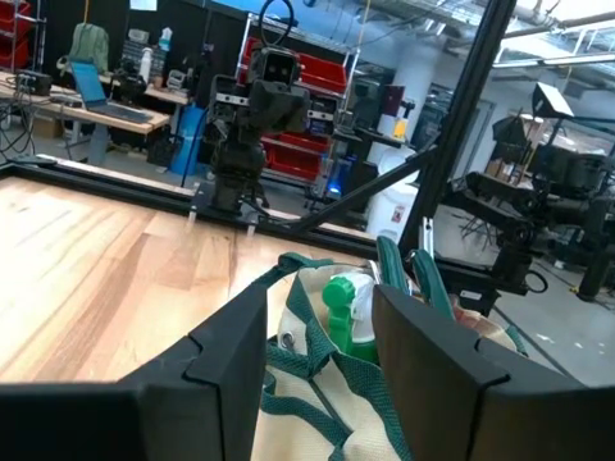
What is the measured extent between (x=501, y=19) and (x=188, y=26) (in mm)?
4236

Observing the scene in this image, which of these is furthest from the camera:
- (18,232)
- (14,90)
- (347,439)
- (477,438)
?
(14,90)

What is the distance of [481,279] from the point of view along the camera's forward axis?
0.873m

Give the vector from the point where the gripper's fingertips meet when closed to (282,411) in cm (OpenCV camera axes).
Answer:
(-1.7, 6.8, 9.1)

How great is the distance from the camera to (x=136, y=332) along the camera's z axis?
390mm

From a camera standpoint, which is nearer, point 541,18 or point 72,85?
point 72,85

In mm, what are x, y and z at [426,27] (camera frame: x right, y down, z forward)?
(1379, -2381, 4941)

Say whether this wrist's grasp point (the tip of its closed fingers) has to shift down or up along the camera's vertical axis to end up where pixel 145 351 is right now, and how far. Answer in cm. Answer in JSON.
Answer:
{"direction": "down", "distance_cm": 9.0}

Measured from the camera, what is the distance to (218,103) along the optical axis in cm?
55.4

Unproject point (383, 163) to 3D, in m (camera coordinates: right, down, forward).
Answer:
(0.831, -0.742, 4.645)

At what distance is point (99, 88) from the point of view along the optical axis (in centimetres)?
217.6

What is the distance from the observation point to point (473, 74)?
28.76 inches

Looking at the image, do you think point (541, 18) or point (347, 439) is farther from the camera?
point (541, 18)

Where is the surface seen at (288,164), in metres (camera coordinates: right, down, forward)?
(-0.250, -0.845, 5.336)

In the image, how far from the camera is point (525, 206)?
87.3 centimetres

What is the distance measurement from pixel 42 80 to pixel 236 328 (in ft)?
7.897

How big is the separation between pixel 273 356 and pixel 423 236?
623mm

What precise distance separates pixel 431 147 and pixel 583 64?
18.675 ft

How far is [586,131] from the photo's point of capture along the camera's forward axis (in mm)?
5163

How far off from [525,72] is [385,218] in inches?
118.51

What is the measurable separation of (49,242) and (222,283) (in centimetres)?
22.3

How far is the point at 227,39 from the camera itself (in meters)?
4.344

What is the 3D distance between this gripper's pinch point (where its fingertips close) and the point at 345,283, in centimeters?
10.9

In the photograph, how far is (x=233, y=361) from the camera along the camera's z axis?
2.66 inches

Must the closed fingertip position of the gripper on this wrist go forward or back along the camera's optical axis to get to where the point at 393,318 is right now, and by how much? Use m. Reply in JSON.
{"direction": "back", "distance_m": 0.020}

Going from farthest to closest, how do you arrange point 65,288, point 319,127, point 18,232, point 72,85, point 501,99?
point 501,99 → point 72,85 → point 319,127 → point 18,232 → point 65,288

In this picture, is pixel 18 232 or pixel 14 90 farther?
pixel 14 90
